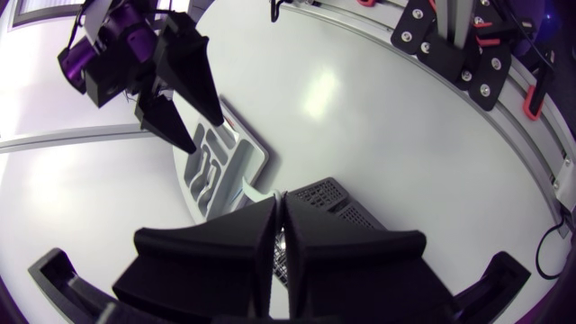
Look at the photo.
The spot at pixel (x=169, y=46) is 10.4 inches above the table.
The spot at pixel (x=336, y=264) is 10.8 inches above the table.
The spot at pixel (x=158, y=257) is 11.9 inches above the table.
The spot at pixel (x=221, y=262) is 11.5 inches above the table.
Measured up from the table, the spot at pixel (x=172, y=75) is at 10.2 inches.
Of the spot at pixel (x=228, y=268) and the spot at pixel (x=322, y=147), the spot at pixel (x=322, y=147) is lower.
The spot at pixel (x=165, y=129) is 9.5 inches above the table.
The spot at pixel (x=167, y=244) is 11.8 inches above the table.
